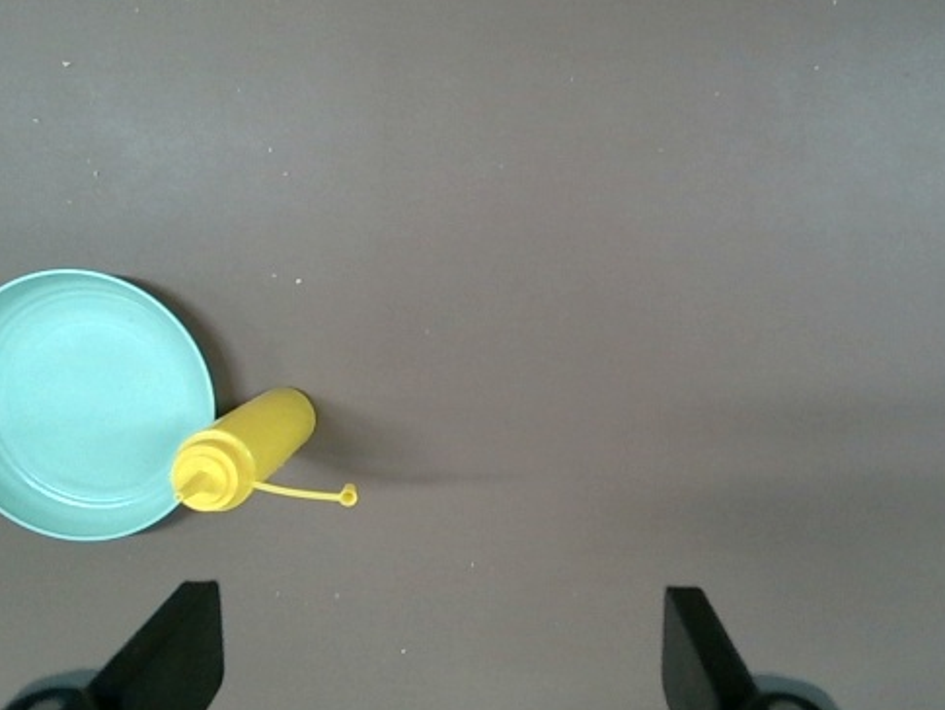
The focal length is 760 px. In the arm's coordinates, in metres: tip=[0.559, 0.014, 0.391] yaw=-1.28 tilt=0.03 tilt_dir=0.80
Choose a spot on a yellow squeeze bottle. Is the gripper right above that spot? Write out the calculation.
Yellow squeeze bottle: pixel (228, 461)
Going straight down, the gripper lands at: (488, 364)
Error right in the picture ≈ -0.139 m
Error up in the picture ≈ -0.032 m
Picture right, in the arm's axes = (cos(yaw), sin(yaw)) = (cos(-1.28), sin(-1.28)) = (0.287, -0.958)
Picture up, in the arm's axes = (-sin(yaw), cos(yaw)) = (0.958, 0.287)
Move = error right * picture right + error up * picture up = -0.139 * (0.287, -0.958) + (-0.032) * (0.958, 0.287) = (-0.071, 0.124) m
New position = tip + move = (0.559, 0.014) + (-0.071, 0.124) = (0.488, 0.138) m
Distance to move = sqrt((-0.071)^2 + 0.124^2) = 0.143 m
Lined up (within 0.02 m)? 0.143 >= 0.02, so no
